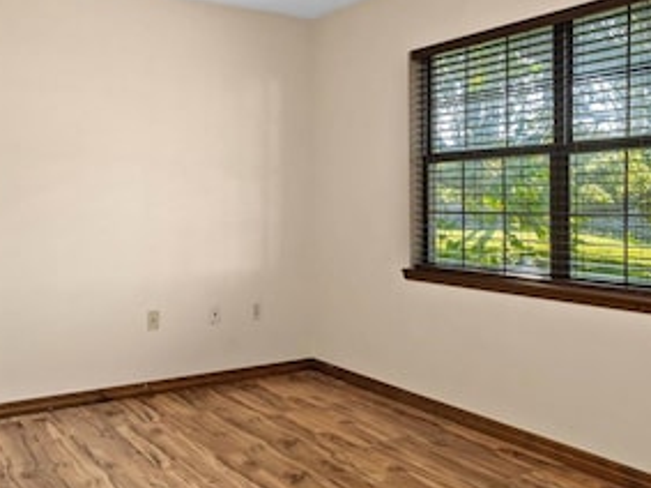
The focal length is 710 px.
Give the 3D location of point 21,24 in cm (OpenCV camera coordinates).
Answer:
(-167, -121, 379)

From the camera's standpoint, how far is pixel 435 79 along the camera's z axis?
4.08 metres

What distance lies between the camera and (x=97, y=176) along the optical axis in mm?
4083

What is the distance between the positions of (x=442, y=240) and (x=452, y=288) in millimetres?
328

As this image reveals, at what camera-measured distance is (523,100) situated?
3567mm

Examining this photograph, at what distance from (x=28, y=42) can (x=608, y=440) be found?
3511 millimetres

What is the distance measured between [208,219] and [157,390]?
109 centimetres

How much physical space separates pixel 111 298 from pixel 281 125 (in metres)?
1.61

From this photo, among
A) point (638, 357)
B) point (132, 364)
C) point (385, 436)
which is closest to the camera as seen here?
point (638, 357)

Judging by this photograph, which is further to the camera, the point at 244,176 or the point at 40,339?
the point at 244,176

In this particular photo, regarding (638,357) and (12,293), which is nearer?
(638,357)

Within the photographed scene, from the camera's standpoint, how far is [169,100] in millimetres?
4319

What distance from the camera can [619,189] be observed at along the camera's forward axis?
10.3 feet

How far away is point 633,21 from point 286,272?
2.67 metres

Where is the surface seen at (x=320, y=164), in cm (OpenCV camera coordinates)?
(-4, -55, 486)

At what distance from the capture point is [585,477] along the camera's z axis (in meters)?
3.11

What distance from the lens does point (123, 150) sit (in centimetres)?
416

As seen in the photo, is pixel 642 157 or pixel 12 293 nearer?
pixel 642 157

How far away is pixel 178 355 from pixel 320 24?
2418mm

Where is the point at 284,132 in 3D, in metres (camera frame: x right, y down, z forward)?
(-0.29, -0.77, 4.81)

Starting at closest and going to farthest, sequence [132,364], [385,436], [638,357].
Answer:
[638,357] < [385,436] < [132,364]

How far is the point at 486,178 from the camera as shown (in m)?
3.80

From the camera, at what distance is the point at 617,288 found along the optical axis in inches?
124
